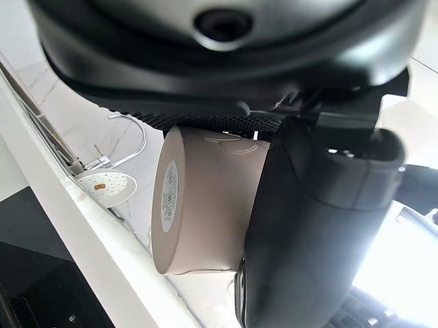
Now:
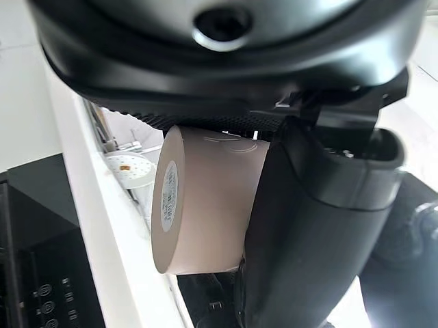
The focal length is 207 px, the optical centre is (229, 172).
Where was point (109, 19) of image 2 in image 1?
on the gripper
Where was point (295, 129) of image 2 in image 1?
on the gripper
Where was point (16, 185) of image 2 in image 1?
out of view
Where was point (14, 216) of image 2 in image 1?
out of view
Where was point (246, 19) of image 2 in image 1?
on the gripper
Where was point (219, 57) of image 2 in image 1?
on the gripper
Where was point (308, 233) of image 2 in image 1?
on the gripper
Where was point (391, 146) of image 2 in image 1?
on the gripper
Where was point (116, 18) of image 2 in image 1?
on the gripper
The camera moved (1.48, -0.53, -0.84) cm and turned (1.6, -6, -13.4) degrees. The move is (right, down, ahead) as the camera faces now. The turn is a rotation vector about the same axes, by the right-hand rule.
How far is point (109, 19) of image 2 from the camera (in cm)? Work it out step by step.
Same point in image 1: it moves with the camera, so can't triangulate
Estimated depth ≈ 4.2 cm
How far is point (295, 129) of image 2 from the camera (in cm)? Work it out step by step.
Same point in image 1: it moves with the camera, so can't triangulate
Estimated depth ≈ 5.9 cm
